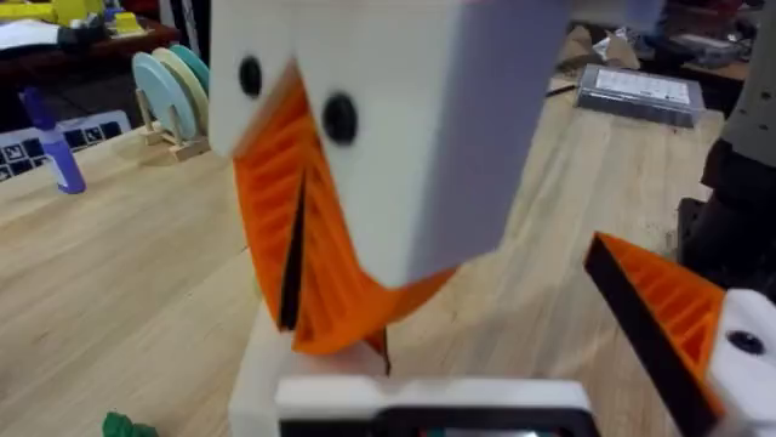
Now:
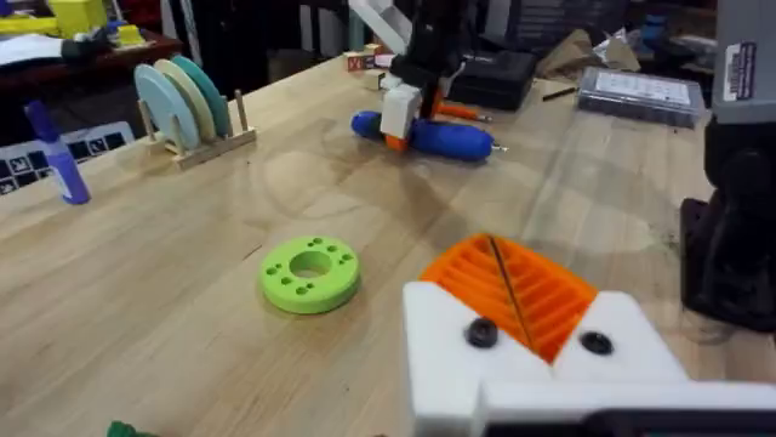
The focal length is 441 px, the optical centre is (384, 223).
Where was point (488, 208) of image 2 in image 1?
hidden
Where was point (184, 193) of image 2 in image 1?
[182, 184]
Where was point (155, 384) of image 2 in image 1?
[151, 375]
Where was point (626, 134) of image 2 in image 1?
[625, 132]
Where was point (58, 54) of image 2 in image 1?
[54, 40]
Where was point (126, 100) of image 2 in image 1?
[123, 88]
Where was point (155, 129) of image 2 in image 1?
[153, 118]
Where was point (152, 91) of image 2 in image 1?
[149, 80]
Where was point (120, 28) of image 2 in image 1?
[117, 15]
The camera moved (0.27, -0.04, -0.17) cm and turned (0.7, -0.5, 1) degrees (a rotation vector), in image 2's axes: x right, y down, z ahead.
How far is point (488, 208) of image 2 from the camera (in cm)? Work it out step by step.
Same point in image 1: hidden, so can't triangulate
Depth by eye ~ 51.9 cm
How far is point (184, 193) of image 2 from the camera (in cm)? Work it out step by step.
Same point in image 1: (182, 184)
Lens distortion: small
With the camera's turn undone = (182, 184) rotated by (-0.7, 0.5, -1) degrees = (186, 193)
Disparity in x = 186 - 184 = 2 px, too small to triangulate
Depth by eye ~ 52.9 cm
